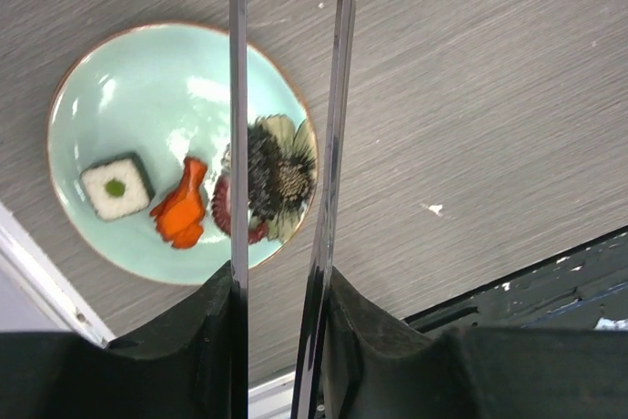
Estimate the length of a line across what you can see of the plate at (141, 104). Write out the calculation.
Real span ~ 18.6 cm
Edges: (137, 27), (139, 275)
Span in the image = sqrt((139 - 137)**2 + (275 - 27)**2) = 248 px
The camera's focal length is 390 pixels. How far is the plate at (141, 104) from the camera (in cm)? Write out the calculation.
Depth = focal length * real span / span in the image = 390 * 18.6 / 248 = 29.3 cm
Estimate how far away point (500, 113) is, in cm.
31.2
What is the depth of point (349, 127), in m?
0.310
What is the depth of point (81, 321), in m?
0.393
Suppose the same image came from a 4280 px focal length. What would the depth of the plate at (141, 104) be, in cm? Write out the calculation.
Depth = focal length * real span / span in the image = 4280 * 18.6 / 248 = 321.0 cm
